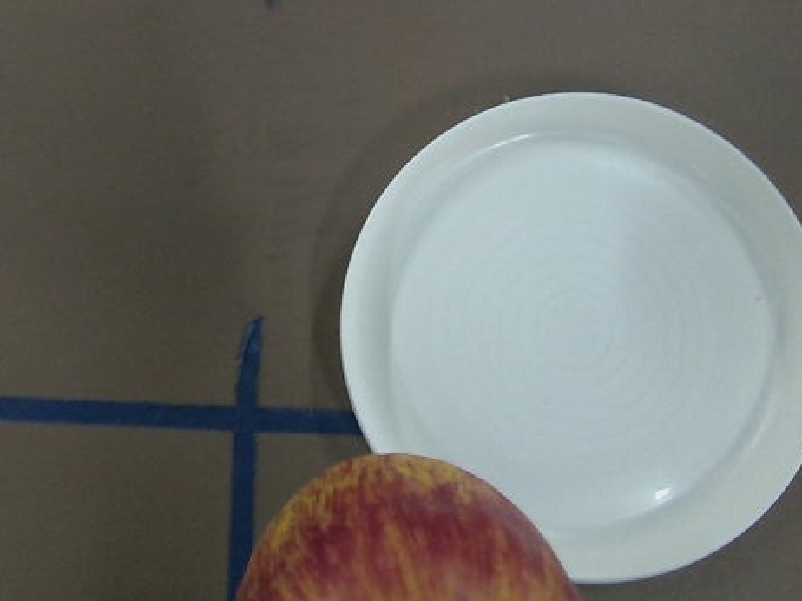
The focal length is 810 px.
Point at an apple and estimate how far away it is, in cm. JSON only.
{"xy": [393, 542], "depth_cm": 14.5}
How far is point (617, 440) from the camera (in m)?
0.314
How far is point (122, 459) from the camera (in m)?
0.317
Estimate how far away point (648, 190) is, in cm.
32.3
